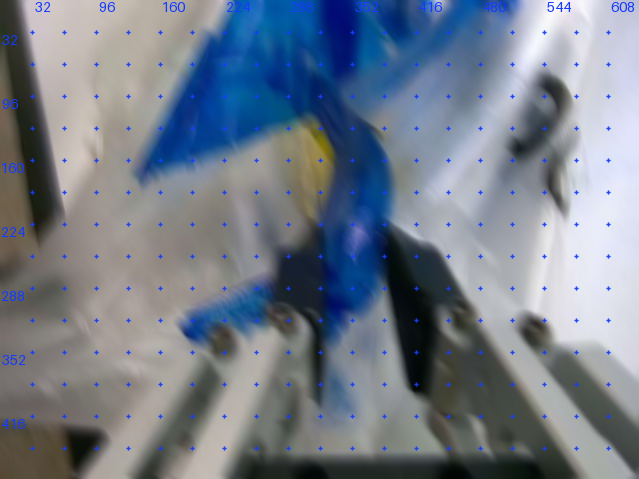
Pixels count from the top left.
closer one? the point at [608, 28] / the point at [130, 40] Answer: the point at [608, 28]
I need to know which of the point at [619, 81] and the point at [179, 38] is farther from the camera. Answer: the point at [179, 38]
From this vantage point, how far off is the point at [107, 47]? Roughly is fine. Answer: 39 cm
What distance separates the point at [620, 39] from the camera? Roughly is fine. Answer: 18 cm
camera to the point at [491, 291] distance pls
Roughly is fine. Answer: 19 cm
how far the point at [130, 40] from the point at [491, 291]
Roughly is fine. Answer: 42 cm
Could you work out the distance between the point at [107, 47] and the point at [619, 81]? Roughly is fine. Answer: 49 cm
